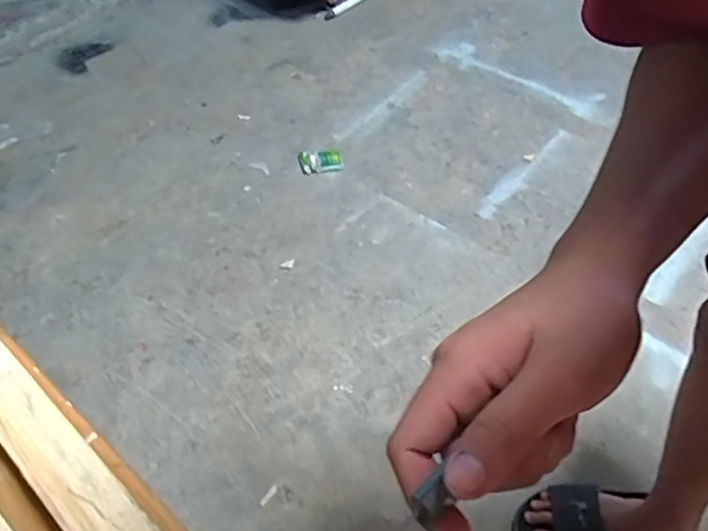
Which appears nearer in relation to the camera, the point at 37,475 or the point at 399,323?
the point at 37,475

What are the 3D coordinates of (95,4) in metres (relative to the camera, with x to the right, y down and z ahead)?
(-0.869, -0.877, 2.045)

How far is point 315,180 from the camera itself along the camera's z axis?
1.56 meters

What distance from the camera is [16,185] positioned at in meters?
1.55

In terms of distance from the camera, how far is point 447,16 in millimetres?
2034

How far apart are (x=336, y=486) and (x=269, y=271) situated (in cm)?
48.0

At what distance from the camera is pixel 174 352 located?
126.5 cm

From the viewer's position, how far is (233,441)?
116.4 cm

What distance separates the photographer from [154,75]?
5.985 ft

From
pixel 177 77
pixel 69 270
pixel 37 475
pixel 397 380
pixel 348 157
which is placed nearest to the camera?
pixel 37 475

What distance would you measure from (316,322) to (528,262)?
19.31 inches

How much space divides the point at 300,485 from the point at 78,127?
1.16 metres

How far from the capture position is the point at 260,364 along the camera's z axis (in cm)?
125.3

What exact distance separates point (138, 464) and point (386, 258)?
643 mm

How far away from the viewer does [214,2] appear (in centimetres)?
209.9

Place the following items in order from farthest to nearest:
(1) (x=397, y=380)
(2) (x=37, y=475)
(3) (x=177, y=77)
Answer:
(3) (x=177, y=77) > (1) (x=397, y=380) > (2) (x=37, y=475)

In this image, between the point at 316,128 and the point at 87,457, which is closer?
the point at 87,457

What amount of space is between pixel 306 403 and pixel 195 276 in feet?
1.30

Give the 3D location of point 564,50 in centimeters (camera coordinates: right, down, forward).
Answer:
(62.7, -64.2, 184.9)

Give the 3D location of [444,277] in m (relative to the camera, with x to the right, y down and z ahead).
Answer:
(0.196, 0.025, 1.386)

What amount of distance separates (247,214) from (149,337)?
363 millimetres

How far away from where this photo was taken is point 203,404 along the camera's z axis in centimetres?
121.0

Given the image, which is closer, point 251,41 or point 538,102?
point 538,102
